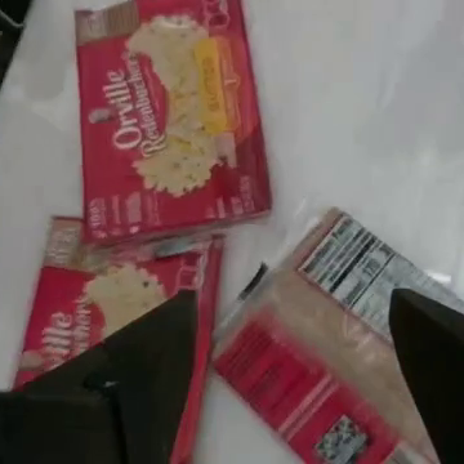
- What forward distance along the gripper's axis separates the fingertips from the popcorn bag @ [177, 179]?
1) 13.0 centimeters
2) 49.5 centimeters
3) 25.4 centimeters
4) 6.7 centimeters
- 1
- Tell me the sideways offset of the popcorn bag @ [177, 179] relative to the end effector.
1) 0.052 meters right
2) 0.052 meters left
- 2
